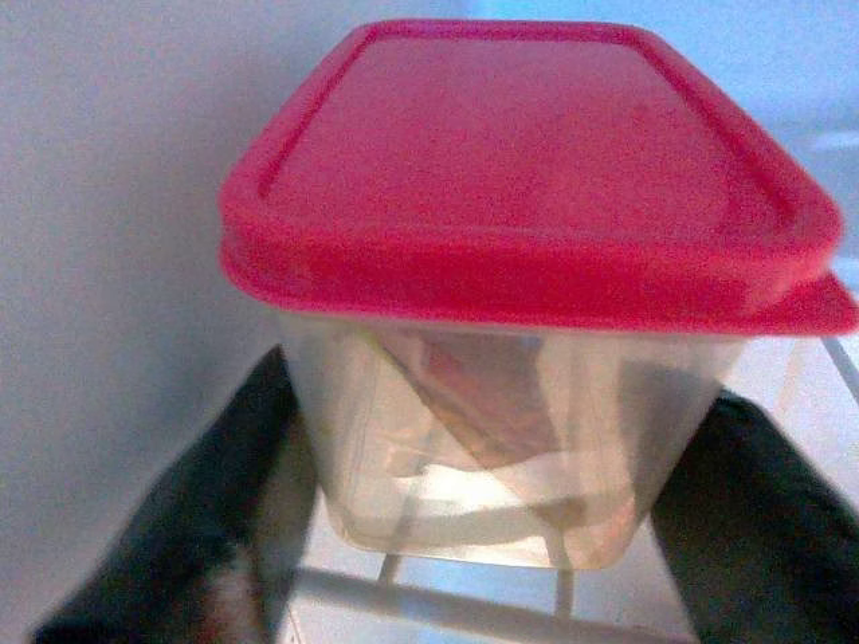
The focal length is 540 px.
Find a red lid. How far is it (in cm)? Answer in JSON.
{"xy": [493, 173], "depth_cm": 6.6}
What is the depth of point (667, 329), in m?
0.06
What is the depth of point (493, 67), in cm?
9.0
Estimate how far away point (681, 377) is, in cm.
6.3
